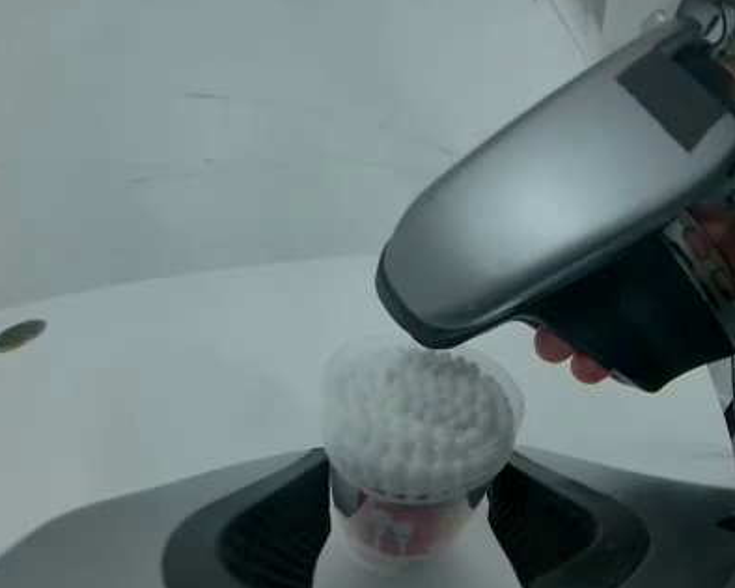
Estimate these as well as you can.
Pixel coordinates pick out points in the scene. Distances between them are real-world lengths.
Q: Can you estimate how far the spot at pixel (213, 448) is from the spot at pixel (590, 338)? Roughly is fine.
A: 7 in.
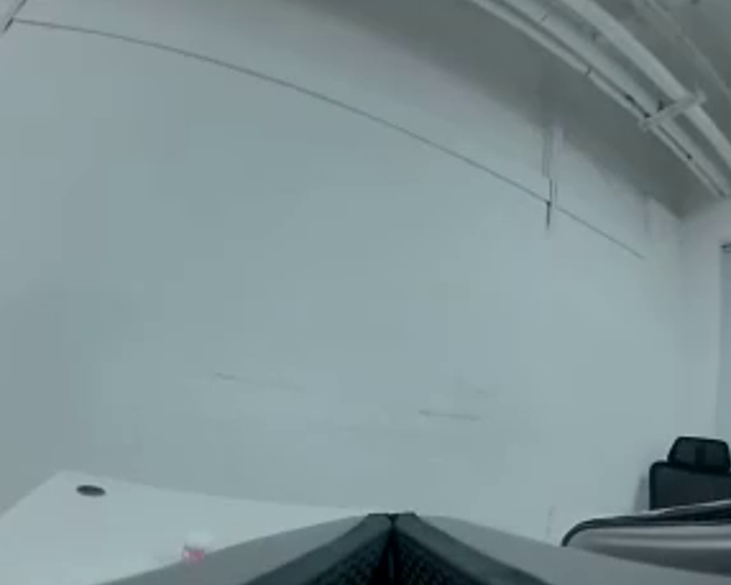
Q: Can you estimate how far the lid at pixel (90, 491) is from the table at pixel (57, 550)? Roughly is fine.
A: 11 in.
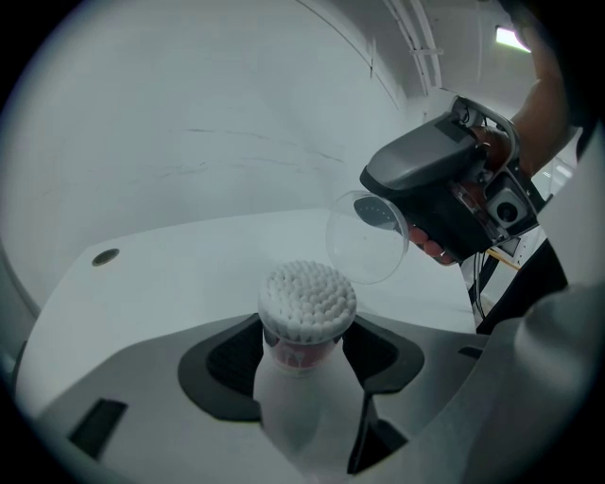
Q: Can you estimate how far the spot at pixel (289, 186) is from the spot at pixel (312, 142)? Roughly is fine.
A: 12 in.
